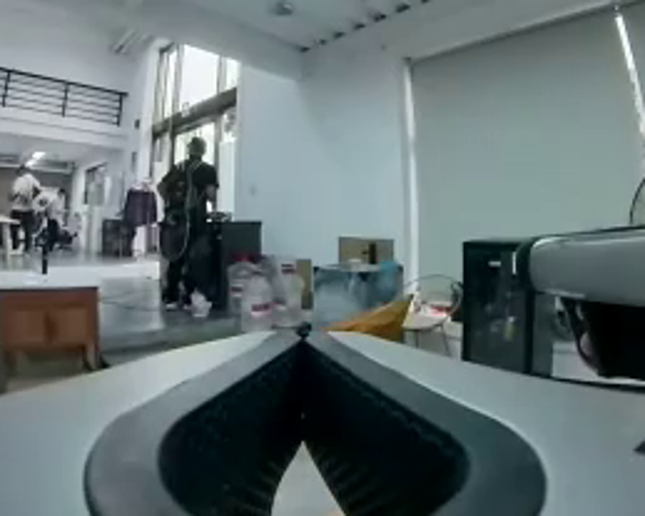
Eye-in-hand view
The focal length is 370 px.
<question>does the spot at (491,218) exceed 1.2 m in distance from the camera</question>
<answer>Yes.</answer>
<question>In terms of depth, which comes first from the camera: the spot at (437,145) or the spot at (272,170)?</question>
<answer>The spot at (437,145) is in front.</answer>
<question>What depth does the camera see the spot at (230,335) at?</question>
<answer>It's about 3.22 m away.</answer>
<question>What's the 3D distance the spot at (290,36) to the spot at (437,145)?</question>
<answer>About 1.78 m.</answer>
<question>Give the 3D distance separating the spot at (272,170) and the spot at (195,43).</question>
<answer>Somewhere around 1.80 m.</answer>
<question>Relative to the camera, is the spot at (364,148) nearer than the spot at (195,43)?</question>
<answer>No.</answer>
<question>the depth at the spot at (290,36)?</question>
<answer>Estimated at 3.16 m.</answer>
